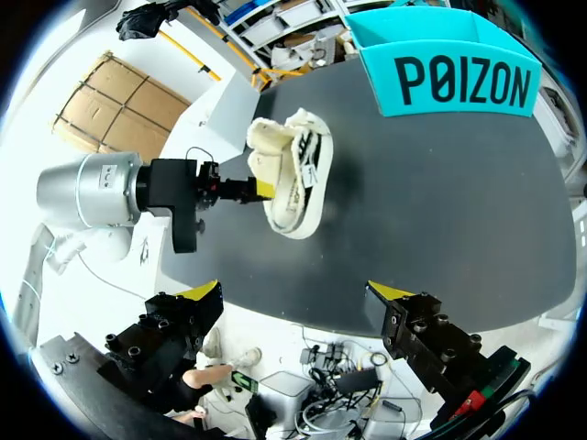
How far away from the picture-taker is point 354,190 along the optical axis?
0.994ft

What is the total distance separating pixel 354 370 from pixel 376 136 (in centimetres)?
95.7

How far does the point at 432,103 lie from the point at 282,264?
1.332 ft

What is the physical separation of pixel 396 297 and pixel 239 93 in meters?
0.650

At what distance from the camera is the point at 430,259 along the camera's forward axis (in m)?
0.210

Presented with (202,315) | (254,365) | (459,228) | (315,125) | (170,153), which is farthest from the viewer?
(254,365)

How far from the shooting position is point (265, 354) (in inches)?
40.10

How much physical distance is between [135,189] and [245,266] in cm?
25.9

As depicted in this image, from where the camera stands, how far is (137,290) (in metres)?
1.051

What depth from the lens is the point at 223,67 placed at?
1583 mm

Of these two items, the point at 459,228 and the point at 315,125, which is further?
the point at 315,125

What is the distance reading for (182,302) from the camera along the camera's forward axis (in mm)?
70

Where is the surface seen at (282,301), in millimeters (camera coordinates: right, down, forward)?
(-20, 140, 306)

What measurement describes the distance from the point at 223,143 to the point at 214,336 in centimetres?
145.0

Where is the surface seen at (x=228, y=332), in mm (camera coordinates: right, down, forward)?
(-502, 870, 1230)

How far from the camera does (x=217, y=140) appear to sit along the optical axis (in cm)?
45.6

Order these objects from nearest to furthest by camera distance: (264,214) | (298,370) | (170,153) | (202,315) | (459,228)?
(202,315), (459,228), (264,214), (170,153), (298,370)

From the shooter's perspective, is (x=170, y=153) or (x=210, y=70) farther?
(x=210, y=70)

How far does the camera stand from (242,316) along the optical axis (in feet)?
3.938

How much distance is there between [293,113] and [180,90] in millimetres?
1617

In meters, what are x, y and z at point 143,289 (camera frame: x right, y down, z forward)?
(-1.064, 0.502, 0.987)

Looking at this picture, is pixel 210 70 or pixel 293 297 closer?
pixel 293 297

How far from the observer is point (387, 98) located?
0.880ft
